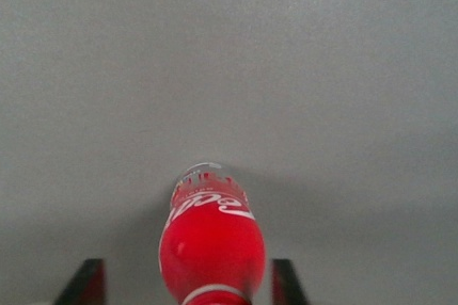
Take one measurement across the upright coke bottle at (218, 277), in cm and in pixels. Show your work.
Physical span ~ 4.4 cm
Edge pixels: (162, 277), (263, 277)
Span in pixels = 263 - 162 = 101 px
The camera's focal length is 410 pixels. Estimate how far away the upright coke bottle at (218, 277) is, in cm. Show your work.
Depth = focal length * physical span / span in pixels = 410 * 4.4 / 101 = 17.9 cm
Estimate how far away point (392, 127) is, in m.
0.294
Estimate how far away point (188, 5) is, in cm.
28.7
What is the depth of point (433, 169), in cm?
29.8
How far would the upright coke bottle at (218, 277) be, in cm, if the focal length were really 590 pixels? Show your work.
Depth = focal length * physical span / span in pixels = 590 * 4.4 / 101 = 25.7 cm
